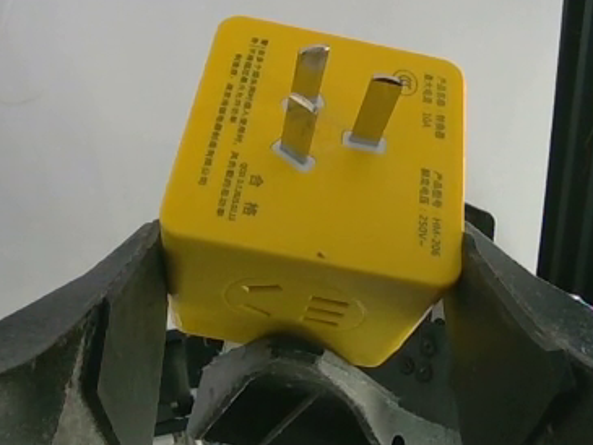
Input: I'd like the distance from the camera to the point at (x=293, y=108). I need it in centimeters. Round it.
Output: 12
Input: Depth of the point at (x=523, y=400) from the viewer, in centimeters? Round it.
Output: 9
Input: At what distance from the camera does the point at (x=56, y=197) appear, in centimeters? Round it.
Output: 75
